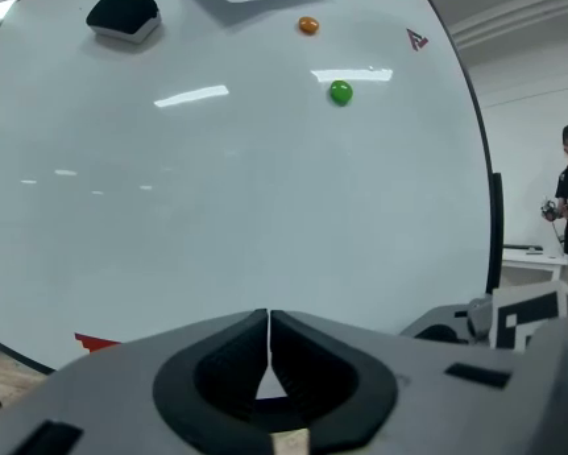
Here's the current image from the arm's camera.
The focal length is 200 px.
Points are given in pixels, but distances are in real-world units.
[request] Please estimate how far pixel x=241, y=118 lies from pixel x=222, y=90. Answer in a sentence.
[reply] Pixel x=222, y=90 lies at a distance from pixel x=241, y=118 of about 1.7 inches.
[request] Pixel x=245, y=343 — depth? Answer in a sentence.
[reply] Seen from the camera, pixel x=245, y=343 lies at a depth of 3.3 inches.
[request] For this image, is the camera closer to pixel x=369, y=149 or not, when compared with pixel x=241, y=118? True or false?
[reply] false
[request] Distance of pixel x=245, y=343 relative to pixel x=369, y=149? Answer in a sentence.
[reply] Pixel x=245, y=343 lies at a distance from pixel x=369, y=149 of about 9.7 inches.
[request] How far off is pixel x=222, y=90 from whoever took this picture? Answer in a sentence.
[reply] The estimated depth of pixel x=222, y=90 from the camera is 7.6 inches.
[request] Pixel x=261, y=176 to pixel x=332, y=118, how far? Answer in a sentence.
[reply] The 3D distance between pixel x=261, y=176 and pixel x=332, y=118 comes to 4.6 inches.
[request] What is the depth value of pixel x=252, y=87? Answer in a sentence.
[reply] Pixel x=252, y=87 has a depth from the camera of 7.8 inches.
